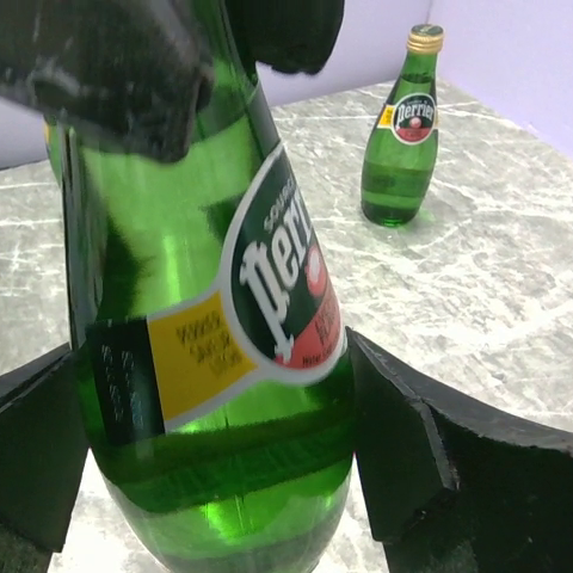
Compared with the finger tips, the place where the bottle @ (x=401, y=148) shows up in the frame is higher.
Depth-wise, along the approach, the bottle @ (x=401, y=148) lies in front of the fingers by 29.1 centimeters.
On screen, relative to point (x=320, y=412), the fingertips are higher.
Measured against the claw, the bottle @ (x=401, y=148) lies right.
